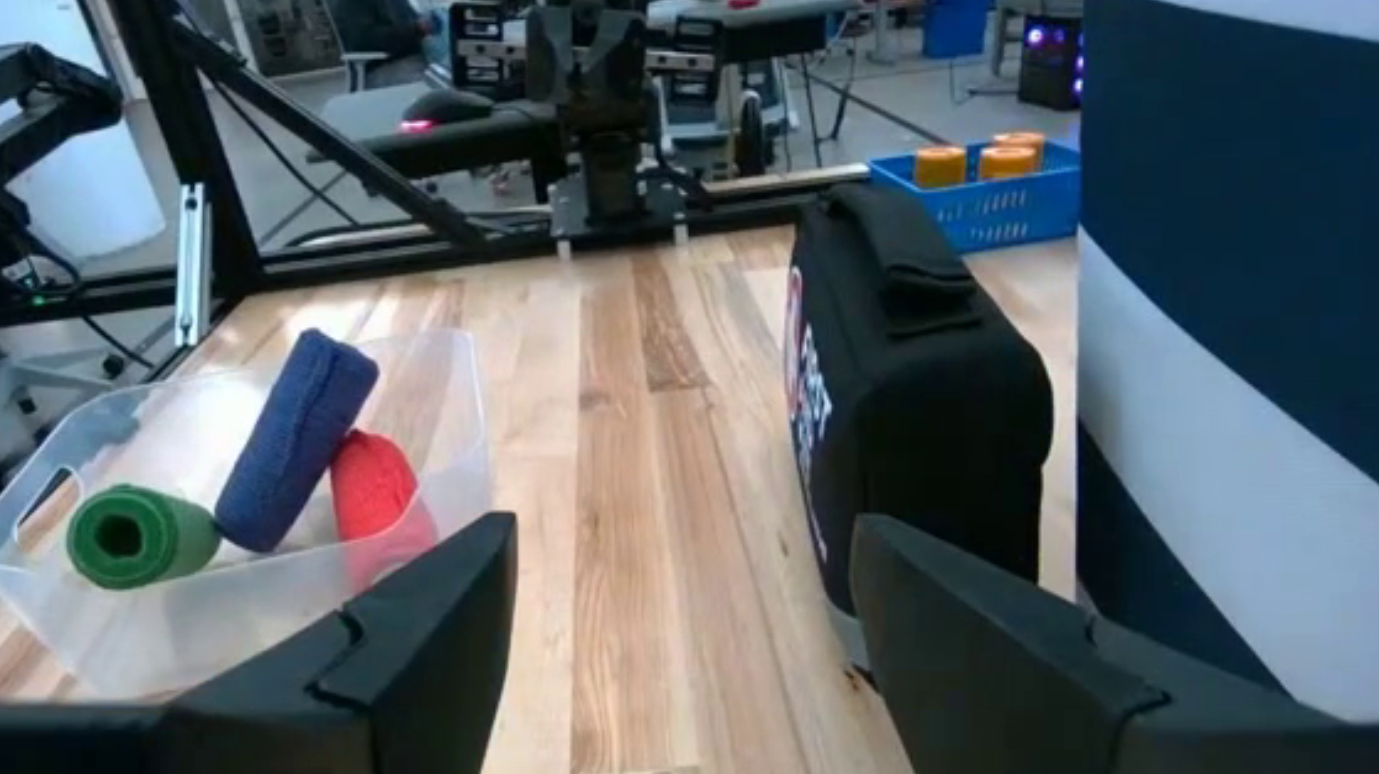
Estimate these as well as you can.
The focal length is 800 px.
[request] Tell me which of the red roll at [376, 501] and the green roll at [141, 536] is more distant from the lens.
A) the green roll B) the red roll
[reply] B
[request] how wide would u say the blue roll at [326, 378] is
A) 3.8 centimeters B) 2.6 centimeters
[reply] A
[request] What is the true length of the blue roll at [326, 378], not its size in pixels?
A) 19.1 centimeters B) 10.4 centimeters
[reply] B
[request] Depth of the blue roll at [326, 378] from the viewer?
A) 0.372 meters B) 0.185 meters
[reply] A
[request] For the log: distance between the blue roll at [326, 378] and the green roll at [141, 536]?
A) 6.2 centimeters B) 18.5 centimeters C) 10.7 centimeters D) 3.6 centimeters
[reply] C
